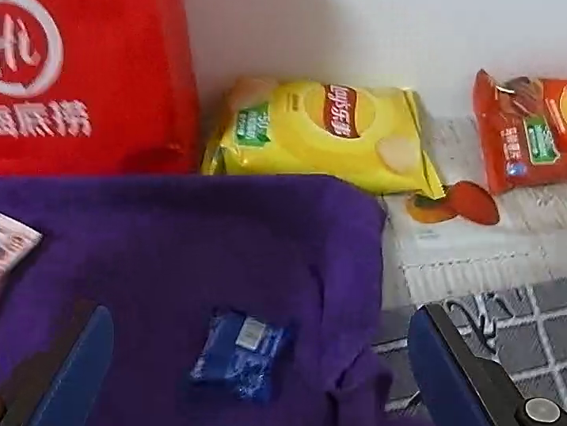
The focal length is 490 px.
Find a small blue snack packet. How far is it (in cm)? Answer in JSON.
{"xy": [242, 352], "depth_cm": 27.0}
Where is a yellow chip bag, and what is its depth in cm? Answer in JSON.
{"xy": [330, 135], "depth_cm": 38.2}
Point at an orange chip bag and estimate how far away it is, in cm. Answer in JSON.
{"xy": [555, 135], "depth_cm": 38.4}
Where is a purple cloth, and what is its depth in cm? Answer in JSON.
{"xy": [171, 268], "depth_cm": 33.3}
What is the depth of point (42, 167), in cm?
36.1
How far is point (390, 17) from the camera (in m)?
0.400
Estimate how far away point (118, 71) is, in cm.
30.2
